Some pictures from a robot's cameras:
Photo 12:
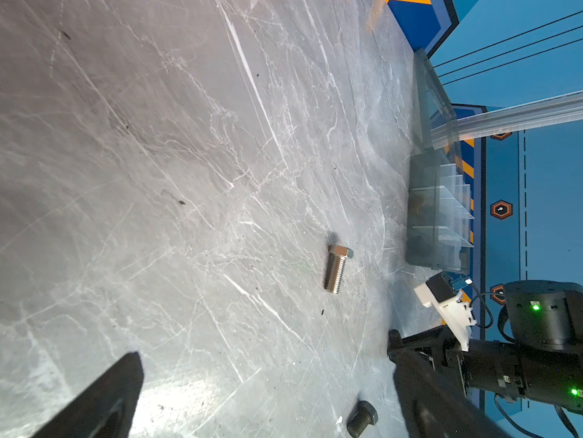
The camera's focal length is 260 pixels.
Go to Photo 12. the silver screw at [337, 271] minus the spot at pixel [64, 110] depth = 176 millimeters
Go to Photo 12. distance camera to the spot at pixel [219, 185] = 200 millimeters
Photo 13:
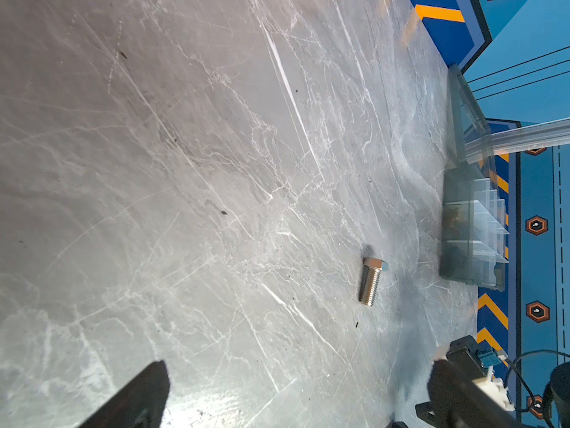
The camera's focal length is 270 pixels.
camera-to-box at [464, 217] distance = 463 millimeters
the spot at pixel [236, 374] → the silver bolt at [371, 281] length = 172 millimeters
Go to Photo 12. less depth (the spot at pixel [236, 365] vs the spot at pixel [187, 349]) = the spot at pixel [187, 349]
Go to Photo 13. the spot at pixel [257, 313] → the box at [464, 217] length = 425 millimeters
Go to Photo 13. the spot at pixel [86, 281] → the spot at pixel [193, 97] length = 120 millimeters
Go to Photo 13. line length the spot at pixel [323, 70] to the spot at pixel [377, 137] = 114 millimeters
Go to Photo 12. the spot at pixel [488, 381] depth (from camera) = 355 millimeters
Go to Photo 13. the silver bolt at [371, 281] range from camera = 302 millimeters
